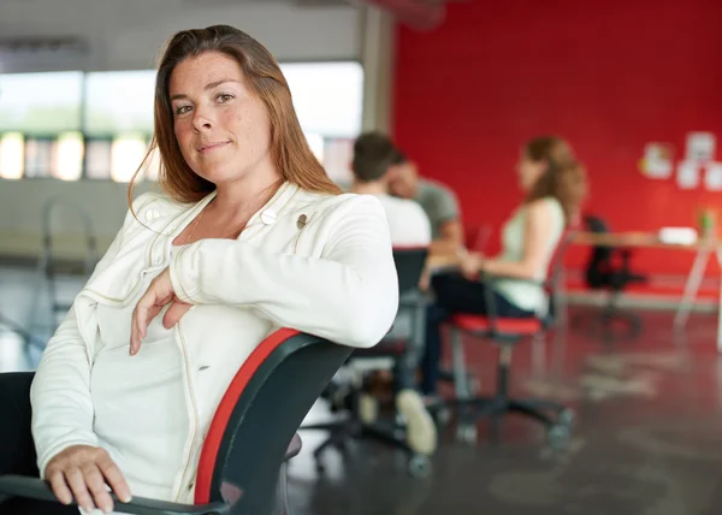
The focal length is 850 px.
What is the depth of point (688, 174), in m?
9.49
